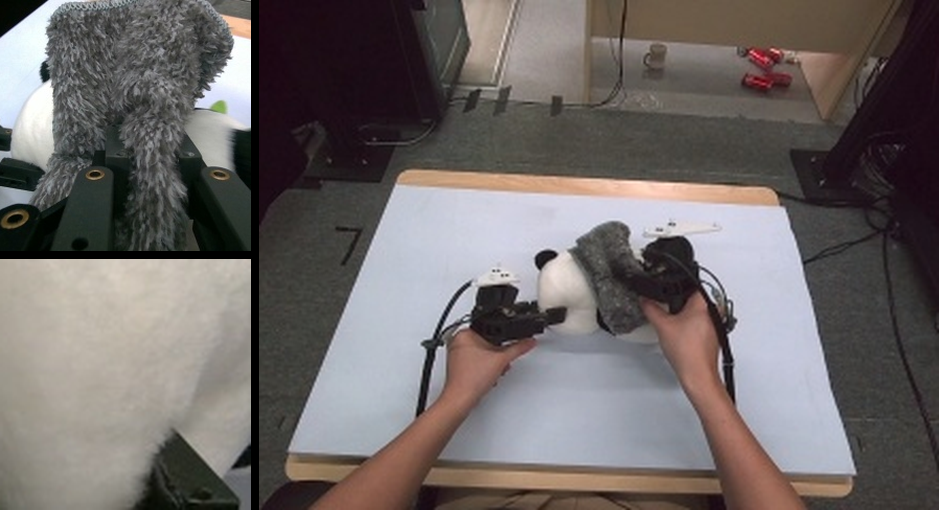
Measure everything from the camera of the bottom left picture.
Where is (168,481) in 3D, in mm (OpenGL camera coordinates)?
(6, -14, -81)

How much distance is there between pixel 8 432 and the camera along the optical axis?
7.4cm

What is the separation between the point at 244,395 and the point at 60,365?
0.05m

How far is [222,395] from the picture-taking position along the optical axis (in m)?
0.10

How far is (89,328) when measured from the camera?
75 millimetres

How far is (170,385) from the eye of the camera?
0.283 feet

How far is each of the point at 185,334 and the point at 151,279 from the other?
12 mm

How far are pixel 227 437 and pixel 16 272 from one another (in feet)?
0.18

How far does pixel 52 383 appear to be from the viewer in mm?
72

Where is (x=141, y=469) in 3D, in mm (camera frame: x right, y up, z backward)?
(2, -14, -87)

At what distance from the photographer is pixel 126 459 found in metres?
0.08

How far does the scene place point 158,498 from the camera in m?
0.08

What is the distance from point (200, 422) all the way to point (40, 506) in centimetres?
3.7

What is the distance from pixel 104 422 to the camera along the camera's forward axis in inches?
3.08

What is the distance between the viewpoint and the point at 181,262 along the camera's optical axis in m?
0.10

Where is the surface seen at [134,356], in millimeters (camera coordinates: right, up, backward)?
(1, 4, -78)
